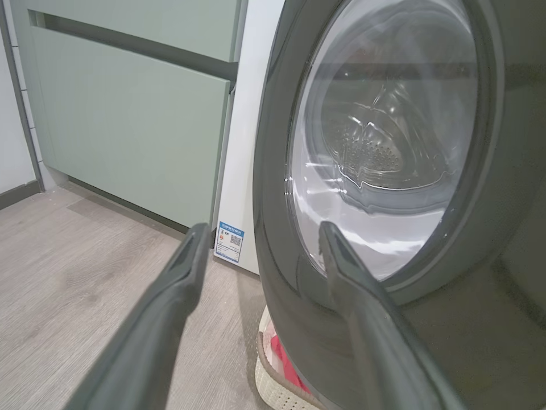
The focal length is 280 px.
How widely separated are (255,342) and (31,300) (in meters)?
0.489

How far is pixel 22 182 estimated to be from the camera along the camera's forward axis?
80.8 cm

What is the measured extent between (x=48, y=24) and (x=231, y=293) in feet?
2.462

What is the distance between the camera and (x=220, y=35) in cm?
45.8

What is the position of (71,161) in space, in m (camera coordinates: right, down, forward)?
(-0.571, -0.123, 0.775)

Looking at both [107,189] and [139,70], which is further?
[107,189]

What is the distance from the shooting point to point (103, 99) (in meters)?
0.617

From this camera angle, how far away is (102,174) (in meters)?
0.751

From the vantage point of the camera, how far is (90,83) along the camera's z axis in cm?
60.6

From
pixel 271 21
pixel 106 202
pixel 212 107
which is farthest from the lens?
pixel 106 202

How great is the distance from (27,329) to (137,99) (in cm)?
51.5

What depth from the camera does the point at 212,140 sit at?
1.876 feet

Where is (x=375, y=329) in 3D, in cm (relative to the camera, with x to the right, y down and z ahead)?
(2.4, 2.9, 6.6)

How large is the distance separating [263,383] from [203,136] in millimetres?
466

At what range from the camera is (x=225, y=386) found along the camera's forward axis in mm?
526

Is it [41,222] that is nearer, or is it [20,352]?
[20,352]

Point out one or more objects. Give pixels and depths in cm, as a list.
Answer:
- blue sticker (230, 241): 70.7 cm

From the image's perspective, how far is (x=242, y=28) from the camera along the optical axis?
1.457 feet
